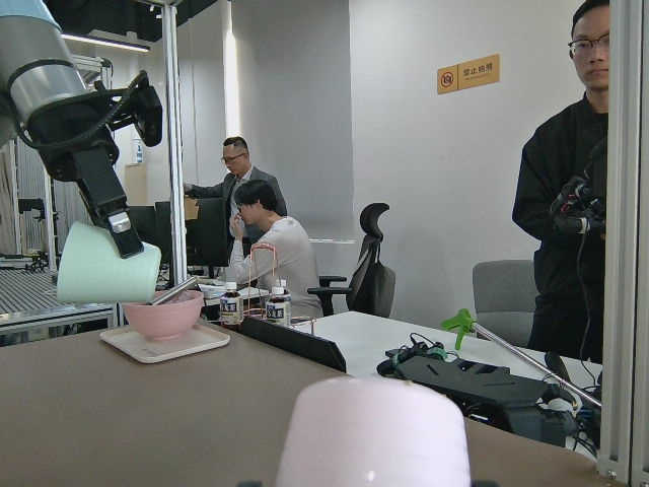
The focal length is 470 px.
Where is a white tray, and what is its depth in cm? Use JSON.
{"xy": [199, 339], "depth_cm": 113.9}
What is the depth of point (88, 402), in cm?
79.4
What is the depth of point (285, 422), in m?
0.702
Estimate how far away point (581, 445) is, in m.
0.745
